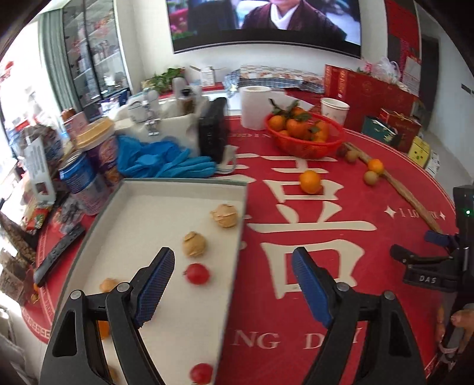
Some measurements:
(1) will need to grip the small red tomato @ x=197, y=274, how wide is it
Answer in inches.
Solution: Approximately 1.0 in.
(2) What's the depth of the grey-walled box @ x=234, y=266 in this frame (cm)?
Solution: Approximately 17.4 cm.
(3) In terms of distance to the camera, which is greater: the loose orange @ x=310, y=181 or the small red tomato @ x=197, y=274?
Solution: The loose orange.
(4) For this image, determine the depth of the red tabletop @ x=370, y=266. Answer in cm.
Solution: Approximately 16.7 cm.
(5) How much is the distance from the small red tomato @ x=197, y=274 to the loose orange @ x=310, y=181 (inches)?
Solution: Approximately 7.5 in.
